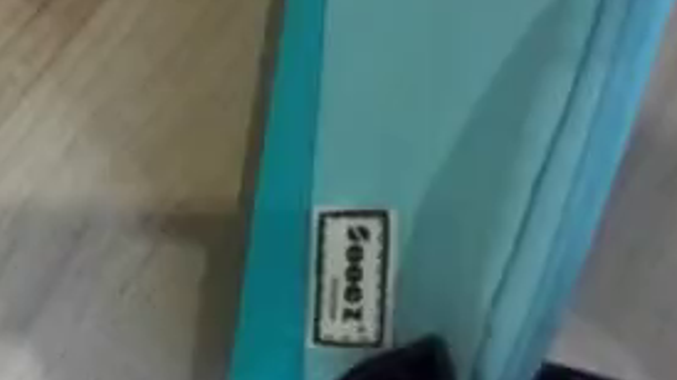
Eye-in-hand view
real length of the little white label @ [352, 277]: 31 millimeters
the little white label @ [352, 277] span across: 18 millimeters
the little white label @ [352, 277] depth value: 205 millimeters
